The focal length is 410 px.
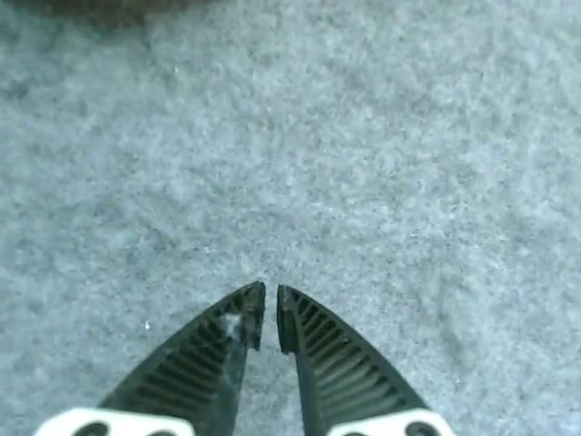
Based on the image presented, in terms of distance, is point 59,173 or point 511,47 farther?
point 511,47

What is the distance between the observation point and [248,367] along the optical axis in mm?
128

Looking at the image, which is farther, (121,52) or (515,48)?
(515,48)

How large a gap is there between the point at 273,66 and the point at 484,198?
0.283ft

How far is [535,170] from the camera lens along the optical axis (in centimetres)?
15.0

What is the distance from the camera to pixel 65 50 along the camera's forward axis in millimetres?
125

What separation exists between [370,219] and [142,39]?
93 millimetres

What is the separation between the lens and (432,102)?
0.145m

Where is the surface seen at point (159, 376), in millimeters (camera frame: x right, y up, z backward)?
(-29, -33, -85)

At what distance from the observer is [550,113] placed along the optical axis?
0.502 feet

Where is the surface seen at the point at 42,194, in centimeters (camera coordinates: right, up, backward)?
(-7.6, 0.7, -12.1)

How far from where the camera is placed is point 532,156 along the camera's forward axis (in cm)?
15.0

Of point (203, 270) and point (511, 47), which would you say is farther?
point (511, 47)

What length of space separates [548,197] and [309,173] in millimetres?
89

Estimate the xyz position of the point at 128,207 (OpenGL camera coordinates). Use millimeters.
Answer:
(-53, 3, -125)

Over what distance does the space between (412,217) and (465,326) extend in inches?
1.64

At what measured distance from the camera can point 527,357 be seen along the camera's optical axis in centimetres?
14.5

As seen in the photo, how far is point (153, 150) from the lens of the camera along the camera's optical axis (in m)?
0.128

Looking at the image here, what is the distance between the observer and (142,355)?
0.406 feet

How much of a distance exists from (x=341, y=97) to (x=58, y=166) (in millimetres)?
91

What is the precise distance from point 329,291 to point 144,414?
72 millimetres
